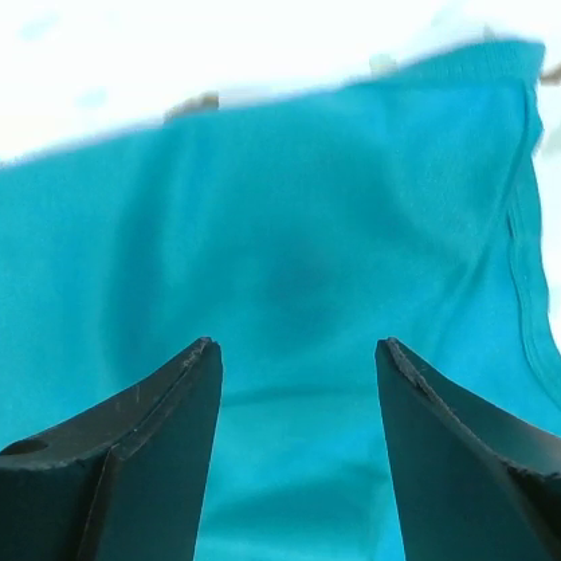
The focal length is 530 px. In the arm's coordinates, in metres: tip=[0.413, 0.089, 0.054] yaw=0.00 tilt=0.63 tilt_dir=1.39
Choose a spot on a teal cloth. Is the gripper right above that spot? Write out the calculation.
Teal cloth: at (298, 231)
Going straight down, the gripper lands at: (284, 312)
Gap right in the picture ≈ 0.004 m
Gap up in the picture ≈ 0.028 m
Picture right, in the arm's axes = (cos(yaw), sin(yaw)) = (cos(0.00), sin(0.00)) = (1.000, 0.000)
Picture up, in the arm's axes = (-sin(yaw), cos(yaw)) = (0.000, 1.000)
Move = gap right × picture right + gap up × picture up = 0.004 × (1.000, 0.000) + 0.028 × (0.000, 1.000) = (0.004, 0.028) m
Target = tip + move = (0.413, 0.089) + (0.004, 0.028) = (0.417, 0.117) m
Length of the move = √(0.004² + 0.028²) = 0.028 m
Lined up (within 0.02 m)? 0.028 ≥ 0.02, so no
